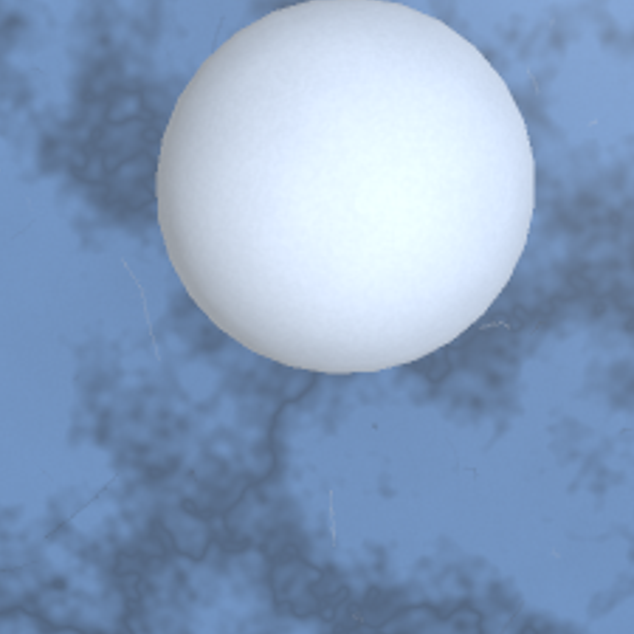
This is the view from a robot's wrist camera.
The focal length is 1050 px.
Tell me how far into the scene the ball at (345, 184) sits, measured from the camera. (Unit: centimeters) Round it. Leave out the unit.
13
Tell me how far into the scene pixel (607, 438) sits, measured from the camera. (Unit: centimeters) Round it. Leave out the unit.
20
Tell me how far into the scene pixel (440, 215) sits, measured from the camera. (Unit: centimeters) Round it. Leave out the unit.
14
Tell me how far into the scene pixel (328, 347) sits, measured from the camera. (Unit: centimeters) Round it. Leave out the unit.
15
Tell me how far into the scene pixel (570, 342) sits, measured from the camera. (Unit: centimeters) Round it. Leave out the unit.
20
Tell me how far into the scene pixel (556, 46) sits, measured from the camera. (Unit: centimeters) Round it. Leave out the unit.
19
